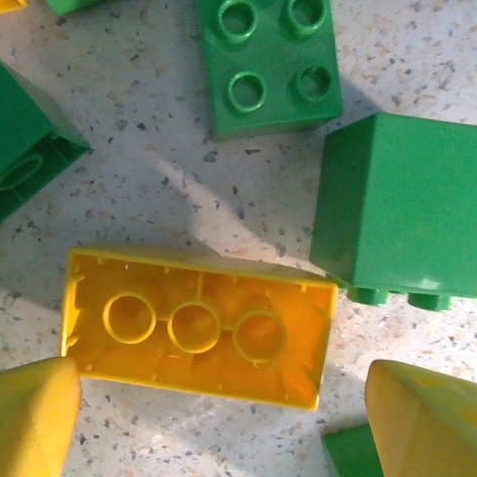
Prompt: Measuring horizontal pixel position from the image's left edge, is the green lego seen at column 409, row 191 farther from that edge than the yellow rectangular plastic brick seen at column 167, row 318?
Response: Yes.

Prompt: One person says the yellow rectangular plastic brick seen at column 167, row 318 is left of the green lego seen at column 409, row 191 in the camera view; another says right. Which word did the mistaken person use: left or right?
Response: Right.

